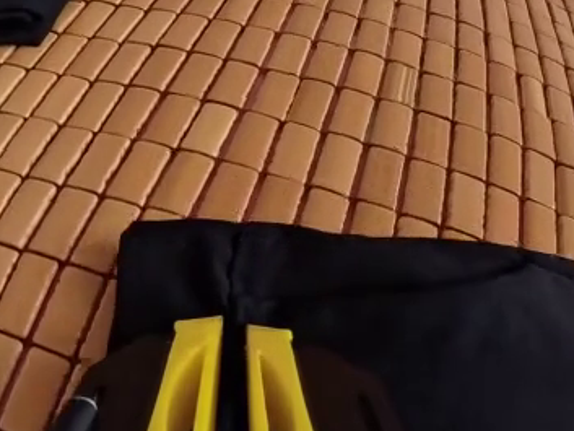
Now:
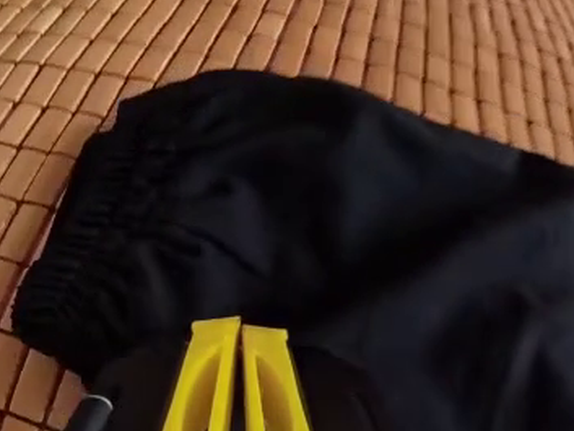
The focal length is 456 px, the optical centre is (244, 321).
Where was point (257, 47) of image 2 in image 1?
[181, 177]
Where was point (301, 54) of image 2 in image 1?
[249, 187]
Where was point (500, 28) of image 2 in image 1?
[557, 112]
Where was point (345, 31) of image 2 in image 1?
[327, 134]
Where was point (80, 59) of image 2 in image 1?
out of view
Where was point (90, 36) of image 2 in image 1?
out of view
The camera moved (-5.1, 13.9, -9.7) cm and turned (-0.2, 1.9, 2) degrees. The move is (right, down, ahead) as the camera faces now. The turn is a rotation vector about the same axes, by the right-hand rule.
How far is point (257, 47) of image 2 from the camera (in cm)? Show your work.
Same point in image 1: (181, 177)
Lens distortion: too large to triangulate
Depth by eye ≈ 31.5 cm
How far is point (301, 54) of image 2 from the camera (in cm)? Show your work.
Same point in image 1: (249, 187)
Lens distortion: too large to triangulate
Depth by eye ≈ 31.7 cm
